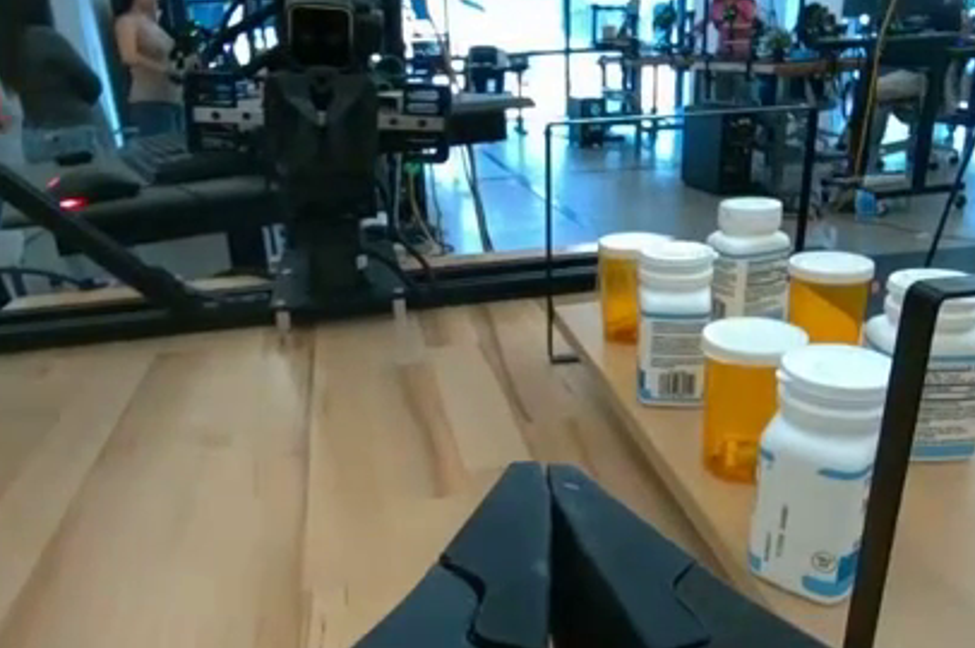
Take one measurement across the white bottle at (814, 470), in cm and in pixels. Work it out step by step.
Actual span ≈ 8.9 cm
Edge pixels: (794, 591), (835, 347)
Span in pixels = √((835 - 794)² + (591 - 347)²) = 247 px
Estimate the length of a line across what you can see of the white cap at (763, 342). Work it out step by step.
Actual span ≈ 4.3 cm
Edge pixels: (704, 342), (808, 342)
Span in pixels = 808 - 704 = 104 px
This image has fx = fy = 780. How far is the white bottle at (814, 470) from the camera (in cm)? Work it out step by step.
Distance = focal length × actual span / span in pixels = 780 × 8.9 / 247 = 28.1 cm
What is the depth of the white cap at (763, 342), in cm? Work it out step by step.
Distance = focal length × actual span / span in pixels = 780 × 4.3 / 104 = 32.2 cm
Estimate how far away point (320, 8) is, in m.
0.547
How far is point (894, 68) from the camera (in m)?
3.686
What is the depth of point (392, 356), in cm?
64.0
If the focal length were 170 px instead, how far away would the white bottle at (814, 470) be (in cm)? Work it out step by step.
Distance = focal length × actual span / span in pixels = 170 × 8.9 / 247 = 6.1 cm
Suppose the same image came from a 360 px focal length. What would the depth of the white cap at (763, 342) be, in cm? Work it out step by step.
Distance = focal length × actual span / span in pixels = 360 × 4.3 / 104 = 14.9 cm
